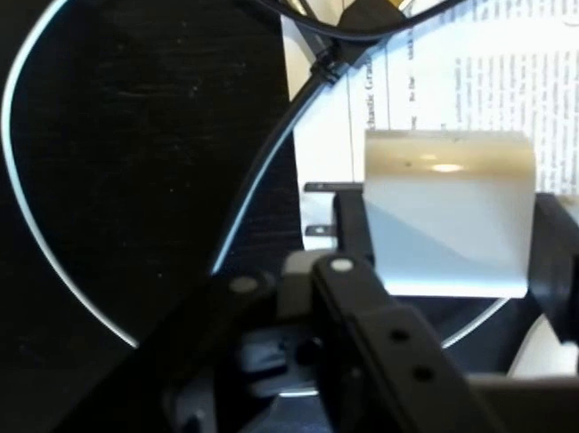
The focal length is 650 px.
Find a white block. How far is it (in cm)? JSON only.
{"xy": [449, 216], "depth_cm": 16.0}
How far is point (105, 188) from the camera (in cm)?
28.8
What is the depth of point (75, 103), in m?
0.278
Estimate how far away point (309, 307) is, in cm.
12.1
